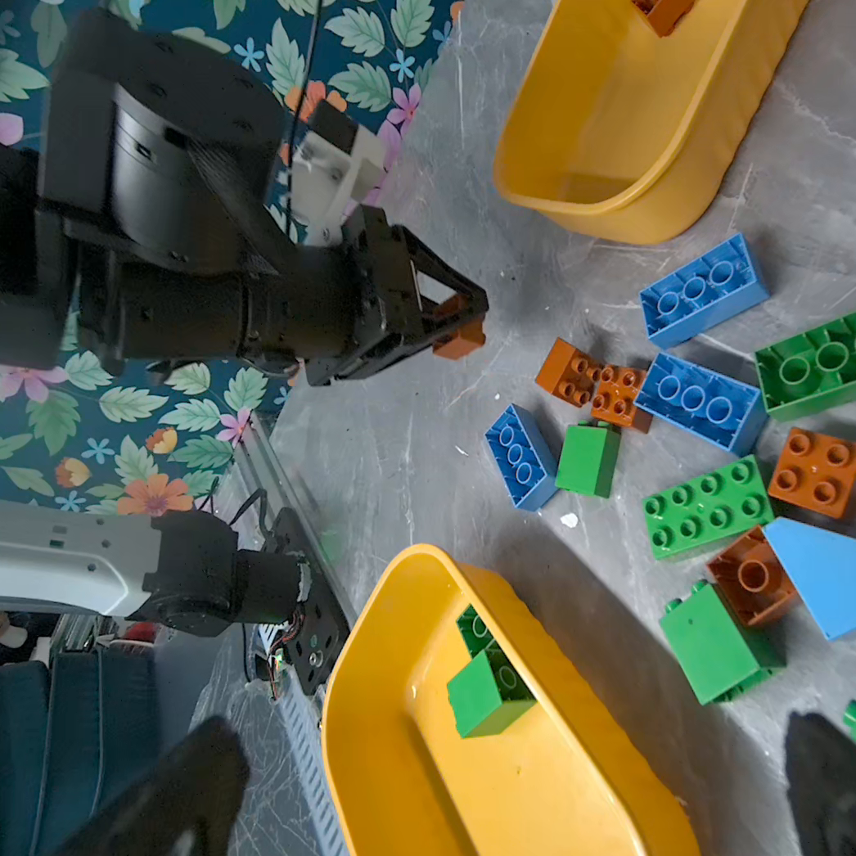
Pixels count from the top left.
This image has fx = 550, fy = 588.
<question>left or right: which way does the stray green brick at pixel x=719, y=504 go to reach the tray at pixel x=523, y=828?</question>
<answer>Left</answer>
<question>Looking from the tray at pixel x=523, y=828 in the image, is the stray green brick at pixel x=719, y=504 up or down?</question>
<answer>Up</answer>
